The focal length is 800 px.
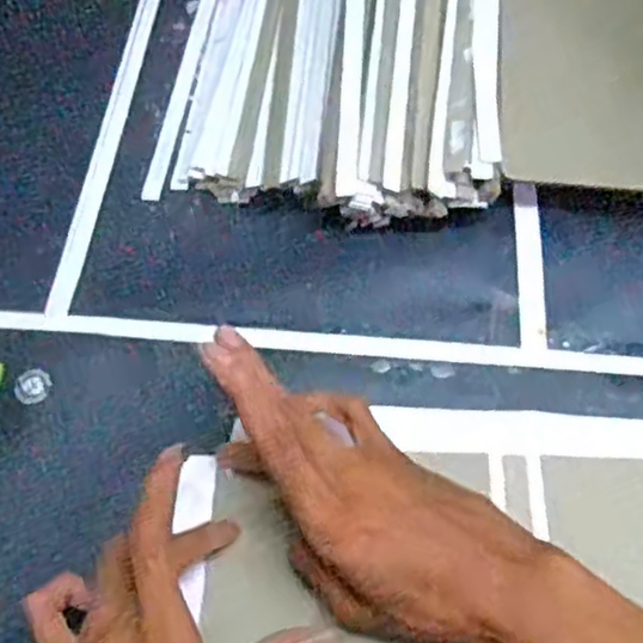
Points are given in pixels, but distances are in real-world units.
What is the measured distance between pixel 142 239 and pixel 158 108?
0.355ft

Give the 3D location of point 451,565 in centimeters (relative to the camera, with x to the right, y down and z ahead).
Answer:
(5.5, 10.3, 36.0)

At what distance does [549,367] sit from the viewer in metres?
0.46

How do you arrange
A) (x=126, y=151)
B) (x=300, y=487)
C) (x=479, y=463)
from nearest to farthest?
(x=300, y=487), (x=479, y=463), (x=126, y=151)

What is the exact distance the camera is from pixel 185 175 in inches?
20.40

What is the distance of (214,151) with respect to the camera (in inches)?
20.43

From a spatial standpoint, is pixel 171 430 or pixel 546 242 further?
pixel 546 242

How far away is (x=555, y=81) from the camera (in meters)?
0.64

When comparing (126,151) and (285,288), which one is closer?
(285,288)

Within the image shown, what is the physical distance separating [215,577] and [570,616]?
0.17 metres

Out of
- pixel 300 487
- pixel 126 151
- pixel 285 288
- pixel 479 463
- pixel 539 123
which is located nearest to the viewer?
pixel 300 487

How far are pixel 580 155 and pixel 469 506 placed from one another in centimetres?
38.1

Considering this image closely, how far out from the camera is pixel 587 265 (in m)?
0.49

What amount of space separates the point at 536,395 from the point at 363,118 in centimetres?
19.5

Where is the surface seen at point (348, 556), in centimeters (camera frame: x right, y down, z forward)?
(1.1, 10.0, 36.2)

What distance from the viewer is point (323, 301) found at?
0.48 metres

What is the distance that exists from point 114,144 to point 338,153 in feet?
0.54

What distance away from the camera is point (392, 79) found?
50.5 centimetres

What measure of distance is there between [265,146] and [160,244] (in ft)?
0.30

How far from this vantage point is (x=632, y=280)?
49.3 centimetres

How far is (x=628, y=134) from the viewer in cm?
63.1

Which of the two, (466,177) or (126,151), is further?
(126,151)

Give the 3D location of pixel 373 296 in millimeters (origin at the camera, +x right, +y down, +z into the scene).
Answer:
(31, -16, 487)
